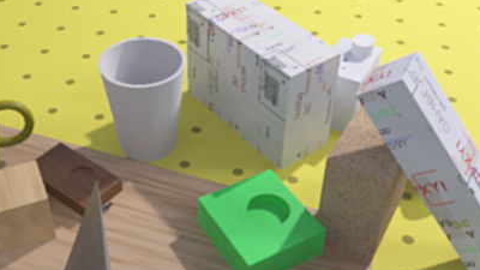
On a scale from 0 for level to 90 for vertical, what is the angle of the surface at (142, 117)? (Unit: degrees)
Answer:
83
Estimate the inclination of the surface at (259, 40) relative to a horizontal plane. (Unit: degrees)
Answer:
0
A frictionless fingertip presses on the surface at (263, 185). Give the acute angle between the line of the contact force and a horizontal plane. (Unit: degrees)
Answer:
90
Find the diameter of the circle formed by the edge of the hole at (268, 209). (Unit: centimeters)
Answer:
3.9
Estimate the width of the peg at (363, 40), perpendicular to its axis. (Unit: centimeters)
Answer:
2.3
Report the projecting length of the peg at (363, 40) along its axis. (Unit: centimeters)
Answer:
1.5
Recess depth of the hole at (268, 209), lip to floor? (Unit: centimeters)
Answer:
1.1
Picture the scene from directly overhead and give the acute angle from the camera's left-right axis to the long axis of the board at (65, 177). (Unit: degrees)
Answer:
36
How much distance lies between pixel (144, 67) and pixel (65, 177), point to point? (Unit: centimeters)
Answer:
13.7
